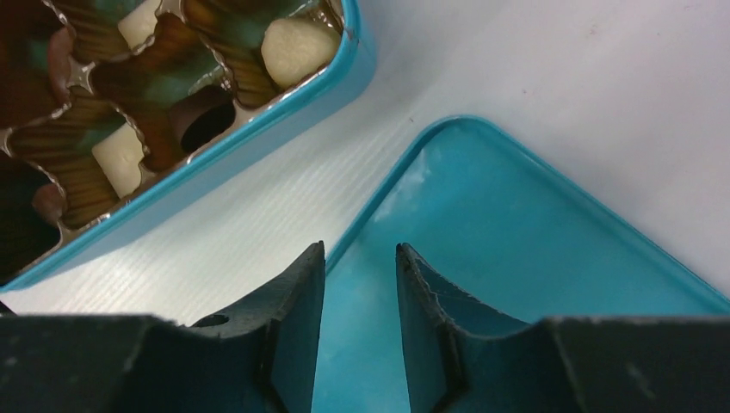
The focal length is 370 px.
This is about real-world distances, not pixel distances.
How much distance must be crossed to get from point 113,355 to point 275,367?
37mm

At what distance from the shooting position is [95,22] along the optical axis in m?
0.144

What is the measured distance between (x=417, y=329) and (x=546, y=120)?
4.54 inches

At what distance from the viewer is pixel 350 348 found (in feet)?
0.622

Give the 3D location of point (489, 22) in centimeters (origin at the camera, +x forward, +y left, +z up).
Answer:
(15.1, -5.2, 7.6)

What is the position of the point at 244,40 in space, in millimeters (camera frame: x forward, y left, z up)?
(142, 45, 64)

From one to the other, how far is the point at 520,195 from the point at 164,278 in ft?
0.600

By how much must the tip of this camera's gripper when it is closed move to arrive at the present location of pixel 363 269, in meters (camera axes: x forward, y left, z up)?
(0.030, -0.002, -0.013)

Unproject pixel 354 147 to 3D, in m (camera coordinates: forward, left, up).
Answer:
(0.169, 0.004, 0.027)

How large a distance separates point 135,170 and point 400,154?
11.6cm

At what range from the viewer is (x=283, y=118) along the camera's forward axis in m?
0.119

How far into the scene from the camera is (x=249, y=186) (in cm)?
18.0

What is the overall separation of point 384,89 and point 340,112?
0.072 feet

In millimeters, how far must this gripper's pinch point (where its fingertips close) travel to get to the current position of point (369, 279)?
36

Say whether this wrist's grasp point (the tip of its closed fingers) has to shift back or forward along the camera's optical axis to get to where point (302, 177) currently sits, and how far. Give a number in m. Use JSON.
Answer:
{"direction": "forward", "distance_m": 0.026}

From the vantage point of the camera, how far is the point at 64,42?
14.7 centimetres

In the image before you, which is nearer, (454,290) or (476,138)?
(454,290)

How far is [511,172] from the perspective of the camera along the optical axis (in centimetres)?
16.1

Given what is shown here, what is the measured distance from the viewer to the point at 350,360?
19.1 centimetres

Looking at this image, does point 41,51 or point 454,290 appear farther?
point 41,51

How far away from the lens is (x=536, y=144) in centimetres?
15.9

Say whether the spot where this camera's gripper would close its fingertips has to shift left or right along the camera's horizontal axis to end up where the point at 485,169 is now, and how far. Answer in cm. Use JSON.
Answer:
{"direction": "right", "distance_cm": 5.5}

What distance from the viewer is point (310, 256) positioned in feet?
0.400

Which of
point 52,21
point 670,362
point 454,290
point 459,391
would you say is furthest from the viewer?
point 52,21

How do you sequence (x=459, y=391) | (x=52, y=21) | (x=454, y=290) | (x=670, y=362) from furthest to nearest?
1. (x=52, y=21)
2. (x=454, y=290)
3. (x=459, y=391)
4. (x=670, y=362)

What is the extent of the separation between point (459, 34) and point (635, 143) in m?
0.086
